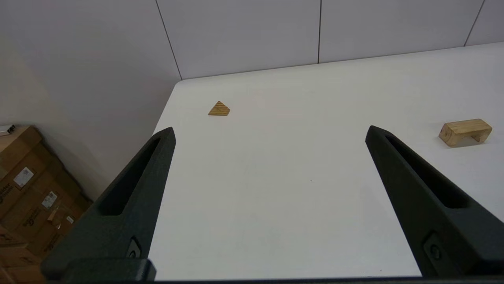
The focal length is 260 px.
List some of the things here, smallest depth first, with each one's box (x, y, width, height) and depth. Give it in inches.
1. wooden bridge block: [439, 119, 53, 28]; 16.5 in
2. wooden triangle block: [208, 101, 22, 15]; 23.5 in
3. brown cardboard box: [0, 144, 53, 74]; 32.6 in
4. brown cardboard box: [0, 126, 42, 54]; 32.9 in
5. brown cardboard box: [0, 157, 67, 86]; 34.3 in
6. brown cardboard box: [0, 222, 63, 45]; 35.1 in

